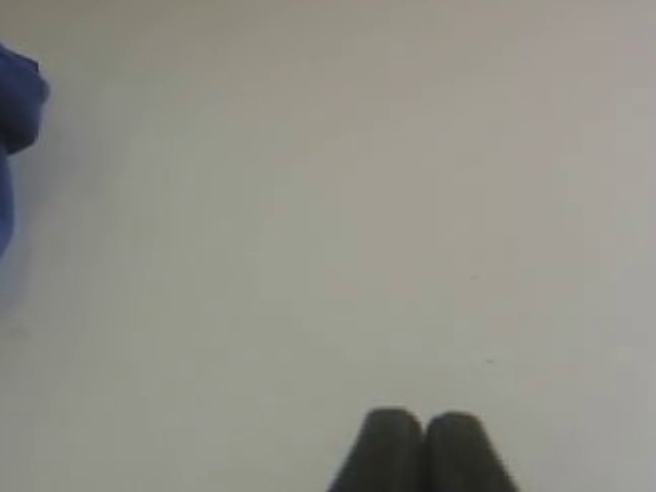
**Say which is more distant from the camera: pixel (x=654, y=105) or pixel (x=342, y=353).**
pixel (x=654, y=105)

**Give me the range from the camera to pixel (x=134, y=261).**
40.1 centimeters

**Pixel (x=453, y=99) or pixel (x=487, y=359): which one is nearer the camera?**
pixel (x=487, y=359)

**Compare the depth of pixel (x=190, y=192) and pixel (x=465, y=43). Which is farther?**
pixel (x=465, y=43)

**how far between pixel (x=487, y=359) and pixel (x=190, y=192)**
16.1 centimeters

